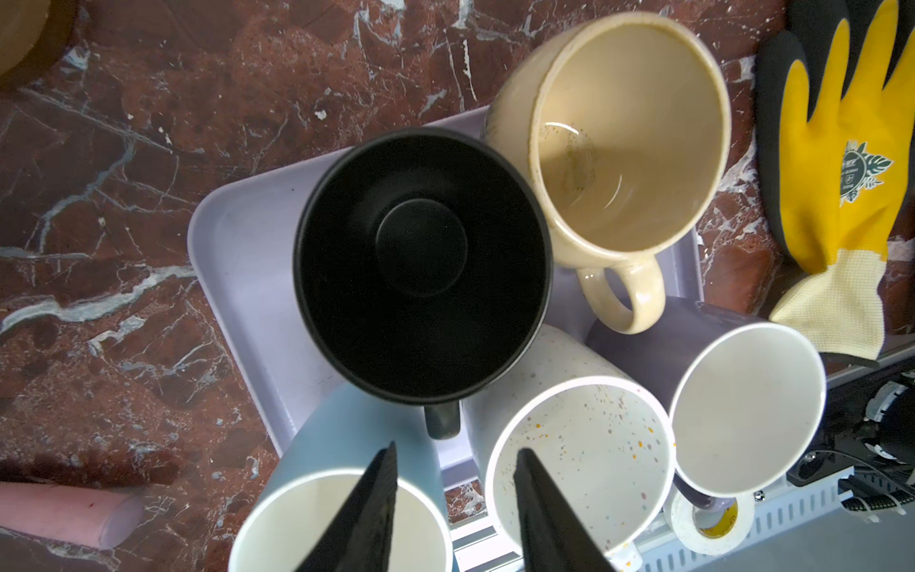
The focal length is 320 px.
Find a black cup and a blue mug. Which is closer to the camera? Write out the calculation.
Black cup: at (424, 260), depth: about 20.1 cm
Blue mug: at (354, 425), depth: about 14.7 cm
Depths: 14.7 < 20.1
Closer to the camera: blue mug
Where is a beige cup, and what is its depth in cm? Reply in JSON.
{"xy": [608, 120], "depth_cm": 17.4}
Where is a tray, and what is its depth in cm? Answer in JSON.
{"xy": [246, 217], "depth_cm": 19.1}
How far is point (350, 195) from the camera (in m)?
0.125
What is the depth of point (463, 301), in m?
0.182
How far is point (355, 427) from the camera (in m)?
0.146
